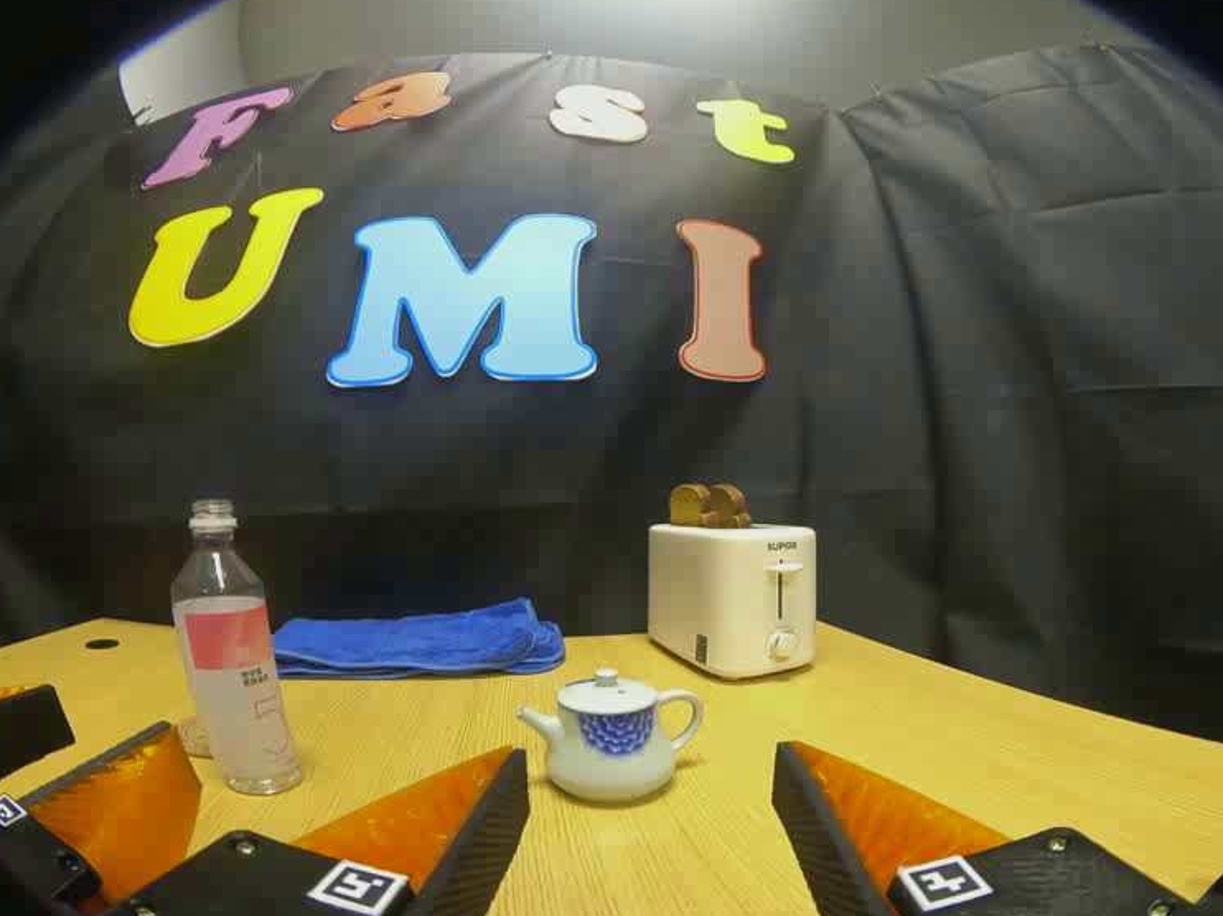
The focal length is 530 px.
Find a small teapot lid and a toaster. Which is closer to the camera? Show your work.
Small teapot lid: pixel (604, 694), depth ~ 28.5 cm
Toaster: pixel (729, 620), depth ~ 49.0 cm
Depths: 28.5 < 49.0
Closer: small teapot lid
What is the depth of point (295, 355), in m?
0.54
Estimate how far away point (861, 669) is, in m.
0.51
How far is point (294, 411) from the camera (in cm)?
54.9
